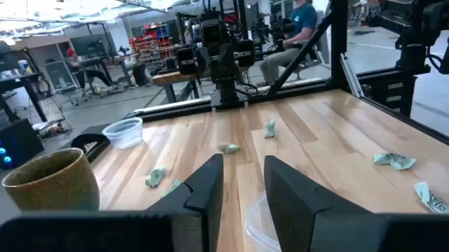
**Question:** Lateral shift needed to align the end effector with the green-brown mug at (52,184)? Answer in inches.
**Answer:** left: 9.3 in

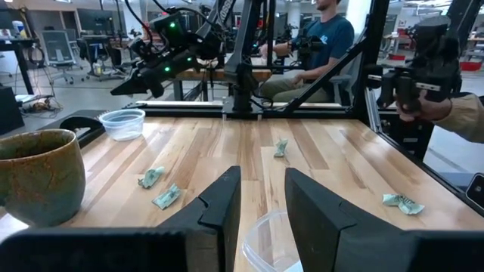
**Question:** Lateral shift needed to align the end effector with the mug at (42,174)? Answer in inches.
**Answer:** left: 9.8 in

